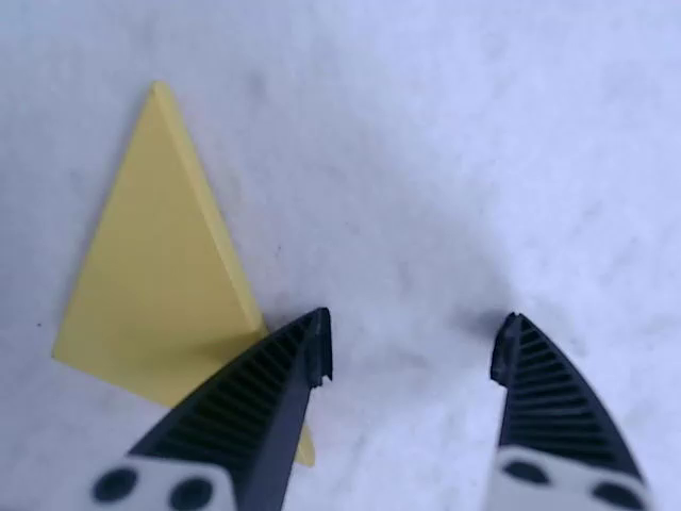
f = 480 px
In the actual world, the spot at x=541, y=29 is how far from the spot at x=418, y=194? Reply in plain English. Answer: Approximately 4.5 cm.
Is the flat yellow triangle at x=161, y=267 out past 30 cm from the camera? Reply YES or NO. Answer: NO
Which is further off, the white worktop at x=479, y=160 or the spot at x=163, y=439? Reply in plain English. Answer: The white worktop at x=479, y=160, it's more distant.
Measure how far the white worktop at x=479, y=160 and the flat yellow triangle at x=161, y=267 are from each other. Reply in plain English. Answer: It comes to 8.0 cm.
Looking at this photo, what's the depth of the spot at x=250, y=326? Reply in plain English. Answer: The camera is 12.0 cm from the spot at x=250, y=326.
